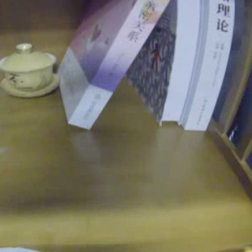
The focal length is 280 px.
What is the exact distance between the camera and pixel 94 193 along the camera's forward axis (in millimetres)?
258

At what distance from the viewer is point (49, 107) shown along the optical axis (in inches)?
14.84

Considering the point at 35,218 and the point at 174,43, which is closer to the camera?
the point at 35,218

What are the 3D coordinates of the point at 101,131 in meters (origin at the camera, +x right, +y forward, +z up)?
(-0.030, 0.344, -0.009)

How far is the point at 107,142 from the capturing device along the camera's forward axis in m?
0.328

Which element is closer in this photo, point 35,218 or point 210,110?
point 35,218

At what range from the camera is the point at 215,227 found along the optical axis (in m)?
0.250

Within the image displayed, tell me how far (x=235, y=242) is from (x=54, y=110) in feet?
0.945

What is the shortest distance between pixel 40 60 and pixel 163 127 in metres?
0.194

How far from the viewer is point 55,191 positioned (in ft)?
0.824

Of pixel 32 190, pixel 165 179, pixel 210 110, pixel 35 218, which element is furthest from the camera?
pixel 210 110

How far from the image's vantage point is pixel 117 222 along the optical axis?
9.20 inches

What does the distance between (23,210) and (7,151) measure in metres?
0.093

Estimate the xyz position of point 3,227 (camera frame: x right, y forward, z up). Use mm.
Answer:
(-102, 206, -99)

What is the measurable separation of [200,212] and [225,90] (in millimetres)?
170

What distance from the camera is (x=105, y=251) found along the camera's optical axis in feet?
0.677

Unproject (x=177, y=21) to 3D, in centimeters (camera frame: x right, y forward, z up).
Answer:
(7.0, 28.5, 13.3)

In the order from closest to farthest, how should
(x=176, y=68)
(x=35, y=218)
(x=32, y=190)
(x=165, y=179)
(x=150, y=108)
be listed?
(x=35, y=218) → (x=32, y=190) → (x=165, y=179) → (x=176, y=68) → (x=150, y=108)

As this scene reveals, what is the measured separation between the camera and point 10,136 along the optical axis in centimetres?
31.4

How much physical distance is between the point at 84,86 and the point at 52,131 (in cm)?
7.6

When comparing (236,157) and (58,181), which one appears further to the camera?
(236,157)

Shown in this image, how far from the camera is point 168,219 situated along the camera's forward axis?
24.8cm

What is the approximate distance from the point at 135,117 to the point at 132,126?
26 mm
